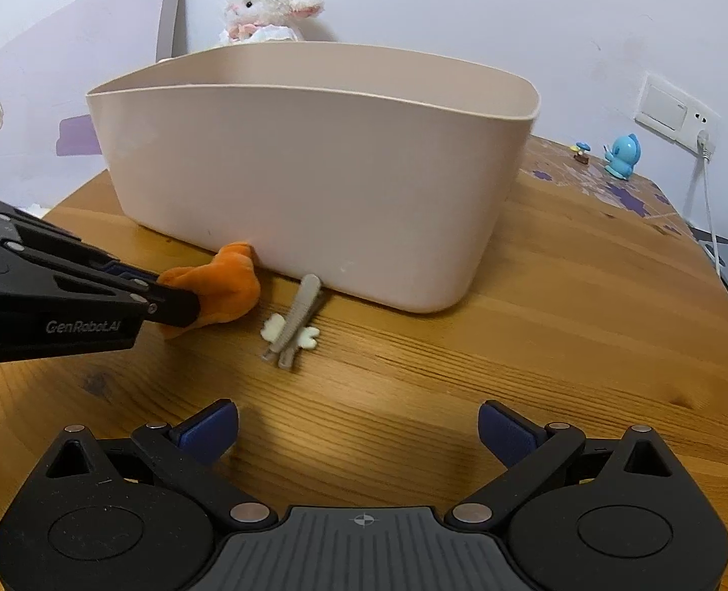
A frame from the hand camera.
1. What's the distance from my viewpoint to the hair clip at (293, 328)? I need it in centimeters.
18.9 centimeters
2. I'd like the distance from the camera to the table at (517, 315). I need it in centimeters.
22.1 centimeters
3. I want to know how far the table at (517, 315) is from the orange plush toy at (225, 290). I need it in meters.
0.171 meters
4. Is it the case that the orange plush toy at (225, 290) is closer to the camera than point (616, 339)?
yes
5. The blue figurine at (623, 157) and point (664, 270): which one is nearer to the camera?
point (664, 270)
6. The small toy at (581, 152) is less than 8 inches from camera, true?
no
